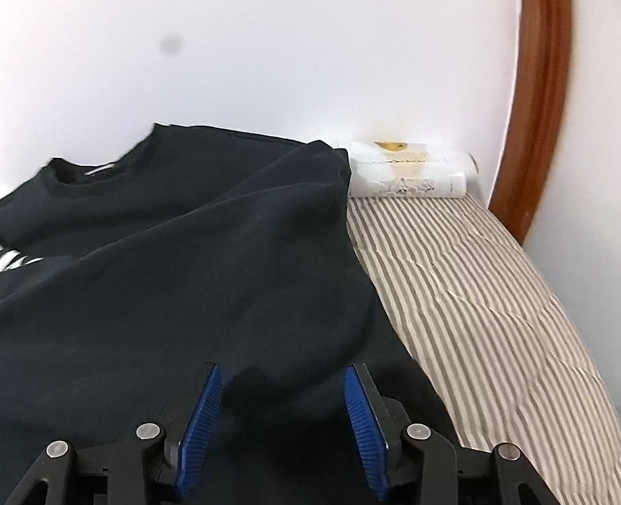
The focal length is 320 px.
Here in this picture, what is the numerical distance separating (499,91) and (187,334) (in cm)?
46.1

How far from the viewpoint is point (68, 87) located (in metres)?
0.268

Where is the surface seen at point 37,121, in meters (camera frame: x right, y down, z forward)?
(-0.347, -0.189, 0.277)

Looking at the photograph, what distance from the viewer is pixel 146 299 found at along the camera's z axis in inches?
6.21

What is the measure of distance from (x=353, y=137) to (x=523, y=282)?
0.826 feet

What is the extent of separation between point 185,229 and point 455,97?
1.195 ft

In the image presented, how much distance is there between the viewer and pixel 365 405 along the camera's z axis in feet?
0.279

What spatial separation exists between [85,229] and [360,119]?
1.088 ft

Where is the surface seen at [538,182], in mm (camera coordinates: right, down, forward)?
(327, -110, 363)

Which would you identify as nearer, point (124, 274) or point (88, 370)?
point (88, 370)

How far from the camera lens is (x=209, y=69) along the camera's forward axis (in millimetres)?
301

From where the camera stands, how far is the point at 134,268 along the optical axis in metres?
0.167

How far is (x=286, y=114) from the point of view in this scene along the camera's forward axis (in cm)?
34.6

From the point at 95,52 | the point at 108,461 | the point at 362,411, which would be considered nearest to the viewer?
the point at 108,461

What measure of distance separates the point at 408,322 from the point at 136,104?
36.5cm

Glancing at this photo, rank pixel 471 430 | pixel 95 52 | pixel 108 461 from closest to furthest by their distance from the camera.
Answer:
pixel 108 461 < pixel 471 430 < pixel 95 52

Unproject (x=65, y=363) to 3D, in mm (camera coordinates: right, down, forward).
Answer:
(-127, 54, 122)

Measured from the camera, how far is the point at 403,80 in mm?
334

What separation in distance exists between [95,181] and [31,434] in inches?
11.43

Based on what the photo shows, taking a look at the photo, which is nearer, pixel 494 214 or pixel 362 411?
pixel 362 411

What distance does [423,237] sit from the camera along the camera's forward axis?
1.009 ft

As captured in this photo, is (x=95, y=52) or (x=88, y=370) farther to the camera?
(x=95, y=52)

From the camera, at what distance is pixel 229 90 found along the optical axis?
32.0 cm
